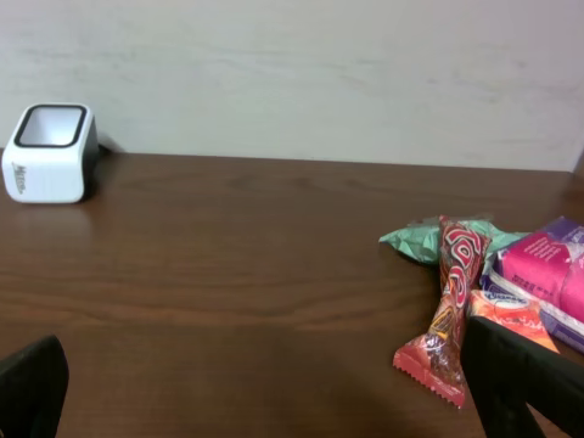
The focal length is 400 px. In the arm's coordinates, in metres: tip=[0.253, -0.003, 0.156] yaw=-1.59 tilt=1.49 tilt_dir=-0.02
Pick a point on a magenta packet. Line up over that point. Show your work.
Magenta packet: at (573, 267)
Going straight down, the gripper lands: below the picture
Error right in the picture ≈ 0.269 m
Error up in the picture ≈ 0.198 m
Picture right, in the arm's axes = (cos(yaw), sin(yaw)) = (cos(-1.59), sin(-1.59)) = (-0.019, -1.000)
Picture up, in the arm's axes = (-sin(yaw), cos(yaw)) = (1.000, -0.019)
Move = error right · picture right + error up · picture up = 0.269 · (-0.019, -1.000) + 0.198 · (1.000, -0.019) = (0.193, -0.273) m
Target = tip + move = (0.253, -0.003) + (0.193, -0.273) = (0.446, -0.276) m
Length of the move = √(0.193² + (-0.273)²) = 0.334 m
Already lined up (within 0.02 m)? 0.334 ≥ 0.02, so no
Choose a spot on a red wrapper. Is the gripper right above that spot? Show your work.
Red wrapper: at (427, 358)
Going straight down, the gripper lands: below the picture
Error right in the picture ≈ 0.133 m
Error up in the picture ≈ 0.131 m
Picture right, in the arm's axes = (cos(yaw), sin(yaw)) = (cos(-1.59), sin(-1.59)) = (-0.019, -1.000)
Picture up, in the arm's axes = (-sin(yaw), cos(yaw)) = (1.000, -0.019)
Move = error right · picture right + error up · picture up = 0.133 · (-0.019, -1.000) + 0.131 · (1.000, -0.019) = (0.128, -0.135) m
Target = tip + move = (0.253, -0.003) + (0.128, -0.135) = (0.381, -0.138) m
Length of the move = √(0.128² + (-0.135)²) = 0.186 m
Lined up (within 0.02 m)? 0.186 ≥ 0.02, so no
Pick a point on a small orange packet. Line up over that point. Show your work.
Small orange packet: at (511, 310)
Going straight down, the gripper lands: below the picture
Error right in the picture ≈ 0.213 m
Error up in the picture ≈ 0.172 m
Picture right, in the arm's axes = (cos(yaw), sin(yaw)) = (cos(-1.59), sin(-1.59)) = (-0.019, -1.000)
Picture up, in the arm's axes = (-sin(yaw), cos(yaw)) = (1.000, -0.019)
Move = error right · picture right + error up · picture up = 0.213 · (-0.019, -1.000) + 0.172 · (1.000, -0.019) = (0.168, -0.216) m
Target = tip + move = (0.253, -0.003) + (0.168, -0.216) = (0.421, -0.219) m
Length of the move = √(0.168² + (-0.216)²) = 0.274 m
Already lined up (within 0.02 m)? 0.274 ≥ 0.02, so no
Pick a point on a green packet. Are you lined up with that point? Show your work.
Green packet: at (414, 241)
Going straight down, the gripper lands: below the picture
Error right in the picture ≈ 0.167 m
Error up in the picture ≈ 0.268 m
Picture right, in the arm's axes = (cos(yaw), sin(yaw)) = (cos(-1.59), sin(-1.59)) = (-0.019, -1.000)
Picture up, in the arm's axes = (-sin(yaw), cos(yaw)) = (1.000, -0.019)
Move = error right · picture right + error up · picture up = 0.167 · (-0.019, -1.000) + 0.268 · (1.000, -0.019) = (0.265, -0.172) m
Target = tip + move = (0.253, -0.003) + (0.265, -0.172) = (0.518, -0.175) m
Length of the move = √(0.265² + (-0.172)²) = 0.316 m
Lined up (within 0.02 m)? 0.316 ≥ 0.02, so no
